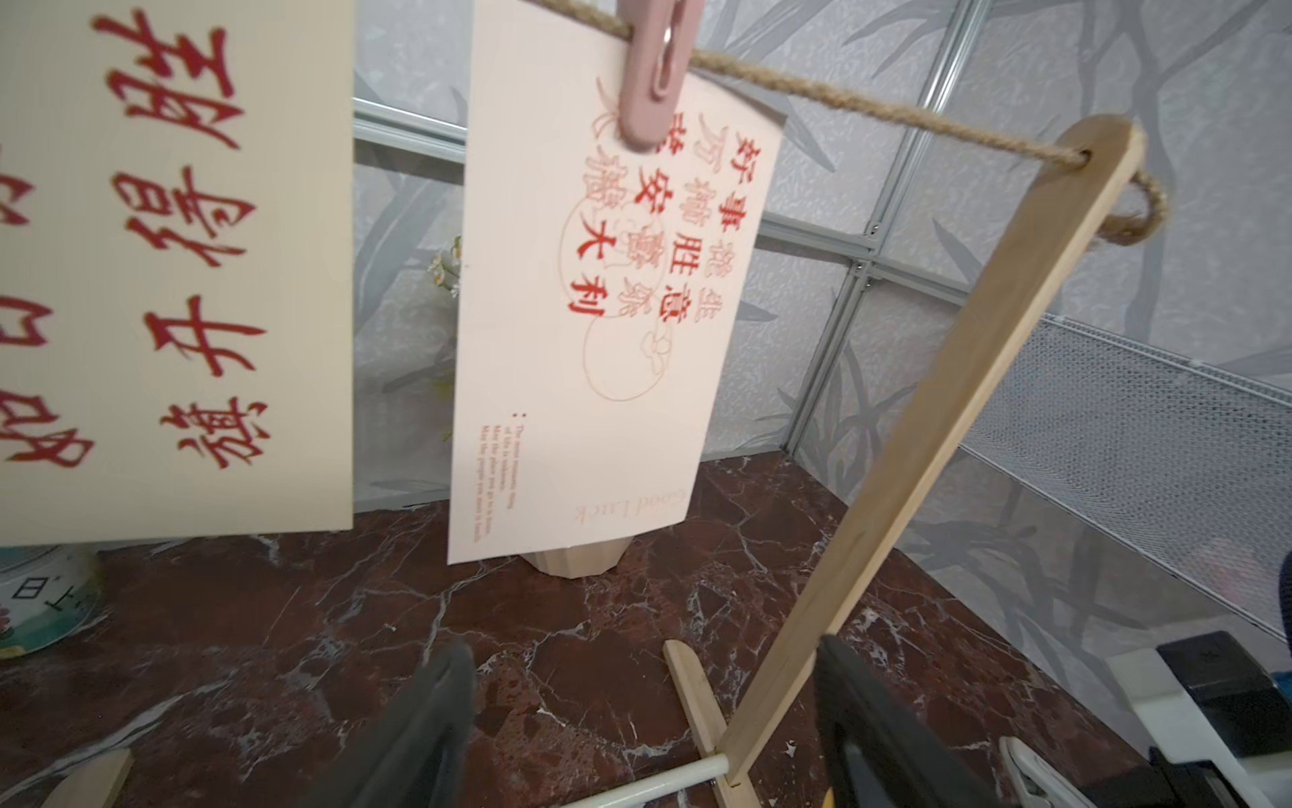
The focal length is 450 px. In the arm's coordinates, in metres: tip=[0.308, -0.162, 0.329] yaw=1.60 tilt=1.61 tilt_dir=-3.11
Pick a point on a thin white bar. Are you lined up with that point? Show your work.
Thin white bar: pixel (710, 767)
Spot straight below the gripper: below the image
Gap right in the image: about 0.131 m
Gap up in the image: about 0.153 m
Image right, in the arm's axes = (cos(yaw), sin(yaw)) = (cos(1.60), sin(1.60)) = (-0.029, 1.000)
Image up, in the arm's axes = (-sin(yaw), cos(yaw)) = (-1.000, -0.029)
Move = gap right * image right + gap up * image up = 0.131 * (-0.029, 1.000) + 0.153 * (-1.000, -0.029) = (-0.157, 0.127) m
Goal = tip + move = (0.308, -0.162) + (-0.157, 0.127) = (0.151, -0.035) m
Distance to move = sqrt((-0.157)^2 + 0.127^2) = 0.202 m
Lined up (within 0.02 m)? 0.202 >= 0.02, so no
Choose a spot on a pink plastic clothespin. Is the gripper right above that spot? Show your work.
Pink plastic clothespin: pixel (648, 88)
Spot straight below the gripper: below the image
Gap right in the image: about -0.023 m
Gap up in the image: about 0.062 m
Image right, in the arm's axes = (cos(yaw), sin(yaw)) = (cos(1.60), sin(1.60)) = (-0.029, 1.000)
Image up, in the arm's axes = (-sin(yaw), cos(yaw)) = (-1.000, -0.029)
Move = gap right * image right + gap up * image up = -0.023 * (-0.029, 1.000) + 0.062 * (-1.000, -0.029) = (-0.061, -0.025) m
Goal = tip + move = (0.308, -0.162) + (-0.061, -0.025) = (0.247, -0.187) m
Distance to move = sqrt((-0.061)^2 + (-0.025)^2) = 0.066 m
Lined up (within 0.02 m)? 0.066 >= 0.02, so no
